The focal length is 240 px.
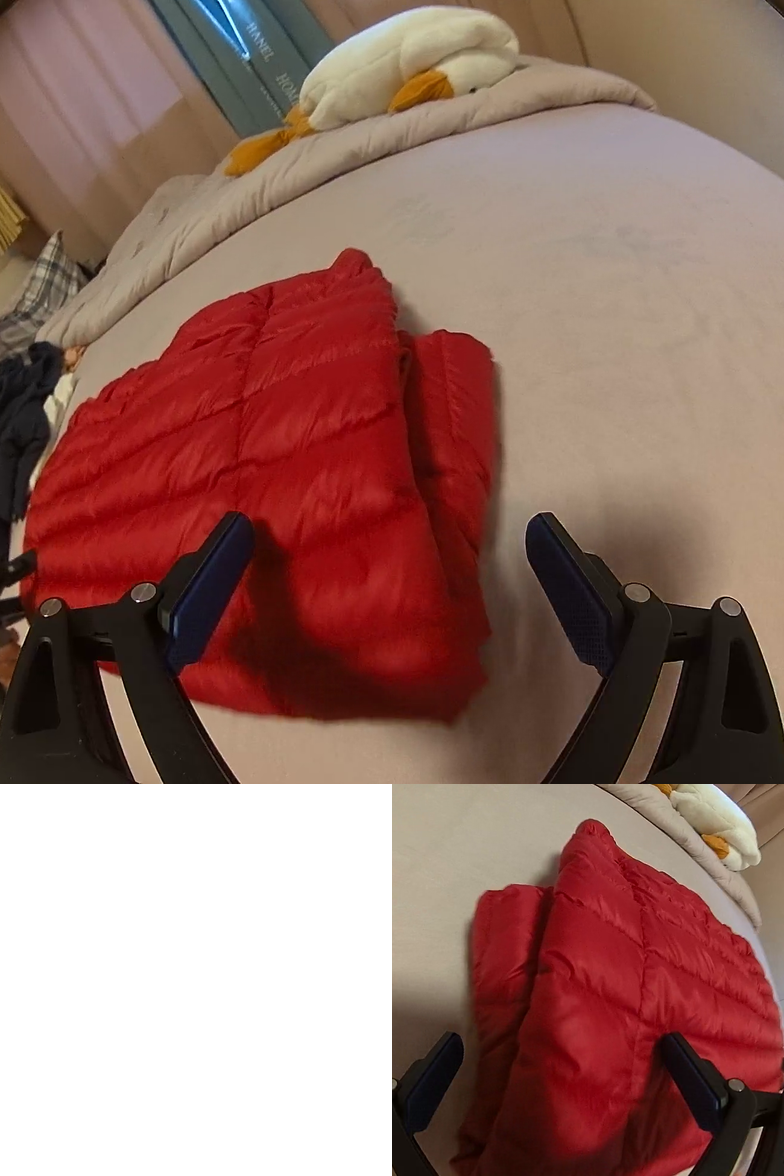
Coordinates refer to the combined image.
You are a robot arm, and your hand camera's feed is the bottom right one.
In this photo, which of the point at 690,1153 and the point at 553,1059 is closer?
the point at 553,1059

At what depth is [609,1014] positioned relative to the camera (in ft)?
0.303

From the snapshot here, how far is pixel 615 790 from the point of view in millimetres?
464

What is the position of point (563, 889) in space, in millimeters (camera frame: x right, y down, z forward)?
(-11, -42, 106)

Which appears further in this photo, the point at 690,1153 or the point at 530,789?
the point at 530,789

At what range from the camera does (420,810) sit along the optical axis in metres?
0.152

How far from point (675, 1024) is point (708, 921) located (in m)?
0.120

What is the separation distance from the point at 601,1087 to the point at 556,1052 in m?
0.022

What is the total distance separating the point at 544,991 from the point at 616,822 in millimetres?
443

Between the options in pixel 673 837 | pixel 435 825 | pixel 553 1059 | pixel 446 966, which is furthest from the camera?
pixel 673 837

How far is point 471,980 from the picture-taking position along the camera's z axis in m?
0.137

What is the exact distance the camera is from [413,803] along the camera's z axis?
14.9 cm

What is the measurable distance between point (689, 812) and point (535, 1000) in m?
0.868

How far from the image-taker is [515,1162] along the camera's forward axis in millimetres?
65

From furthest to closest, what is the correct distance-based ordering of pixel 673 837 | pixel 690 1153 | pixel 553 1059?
pixel 673 837, pixel 690 1153, pixel 553 1059

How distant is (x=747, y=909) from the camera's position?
0.773 metres

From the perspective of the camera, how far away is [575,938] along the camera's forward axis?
0.093 m

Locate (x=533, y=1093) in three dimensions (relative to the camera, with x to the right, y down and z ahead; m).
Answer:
(-0.018, 0.039, 0.073)

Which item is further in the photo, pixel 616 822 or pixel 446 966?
pixel 616 822

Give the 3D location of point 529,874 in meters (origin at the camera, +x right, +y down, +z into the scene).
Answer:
(-0.053, -0.098, 0.202)

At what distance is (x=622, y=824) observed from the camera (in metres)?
0.407

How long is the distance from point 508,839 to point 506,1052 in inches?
8.39

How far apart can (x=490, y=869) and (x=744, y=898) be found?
0.931 metres
